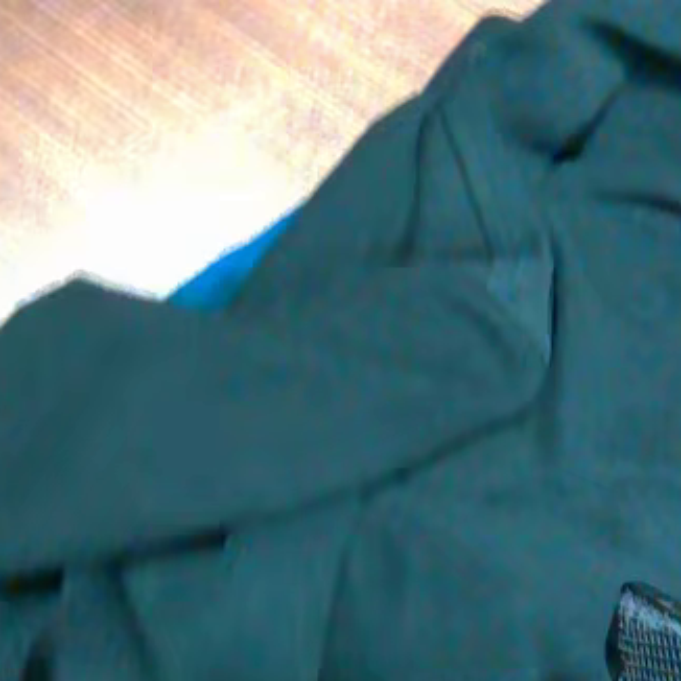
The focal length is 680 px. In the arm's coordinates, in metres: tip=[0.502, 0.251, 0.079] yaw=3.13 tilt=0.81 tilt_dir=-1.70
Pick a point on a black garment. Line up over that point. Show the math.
Black garment: pixel (283, 514)
Spot straight below the gripper: (250, 618)
Error right in the picture ~ 0.007 m
Error up in the picture ~ 0.022 m
Picture right, in the arm's axes = (cos(yaw), sin(yaw)) = (cos(3.13), sin(3.13)) = (-1.000, 0.012)
Picture up, in the arm's axes = (-sin(yaw), cos(yaw)) = (-0.012, -1.000)
Move = error right * picture right + error up * picture up = 0.007 * (-1.000, 0.012) + 0.022 * (-0.012, -1.000) = (-0.007, -0.022) m
New position = tip + move = (0.502, 0.251) + (-0.007, -0.022) = (0.495, 0.229) m
Length of the move = sqrt((-0.007)**2 + (-0.022)**2) = 0.023 m
Already lined up (within 0.02 m)? 0.023 >= 0.02, so no
